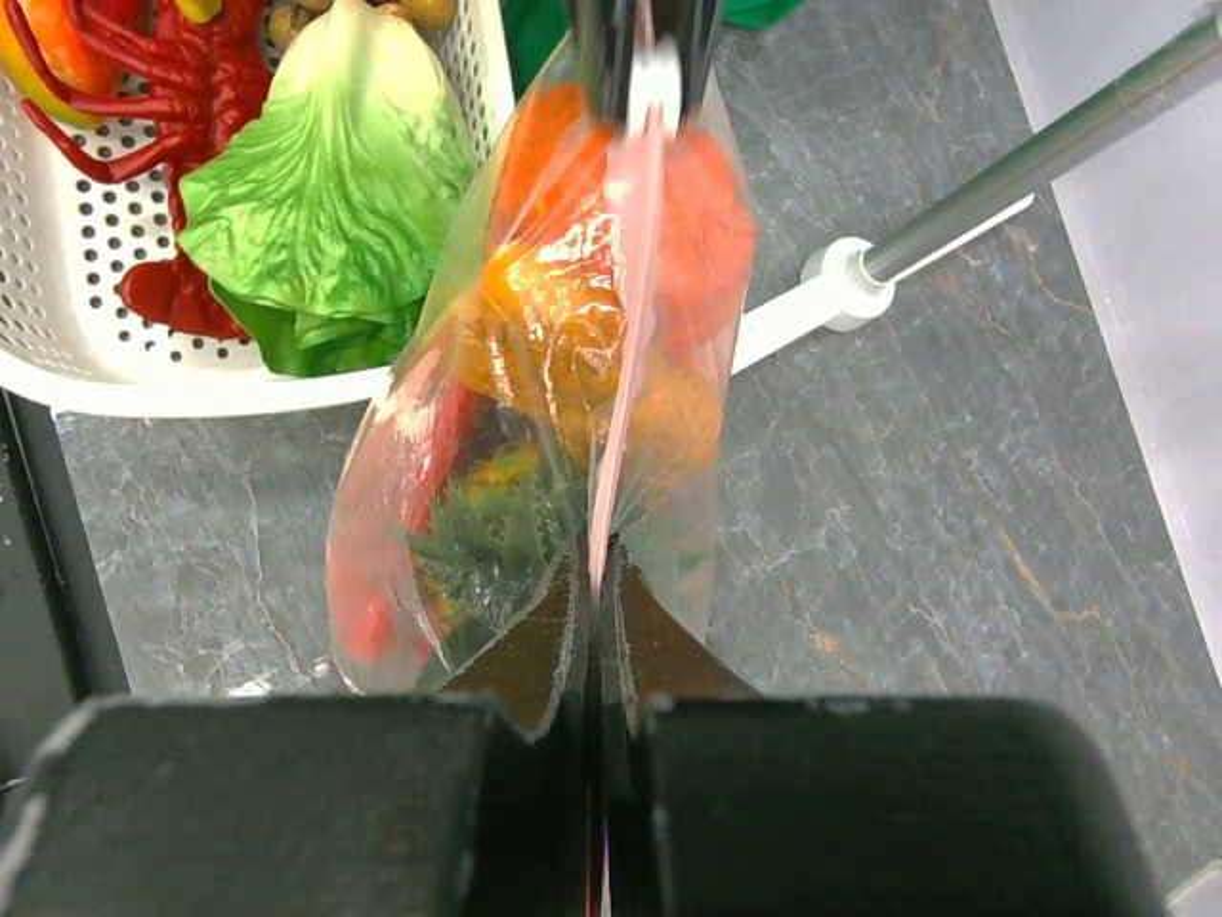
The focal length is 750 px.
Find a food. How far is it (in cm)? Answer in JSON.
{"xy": [79, 65], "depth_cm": 33.1}
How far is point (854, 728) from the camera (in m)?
0.033
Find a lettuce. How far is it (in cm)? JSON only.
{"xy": [319, 214], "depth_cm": 30.8}
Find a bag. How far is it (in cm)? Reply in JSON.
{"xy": [545, 425], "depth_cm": 15.1}
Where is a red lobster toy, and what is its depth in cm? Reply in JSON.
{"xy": [205, 71], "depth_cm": 34.9}
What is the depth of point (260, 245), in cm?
30.8
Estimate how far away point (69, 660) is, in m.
0.343
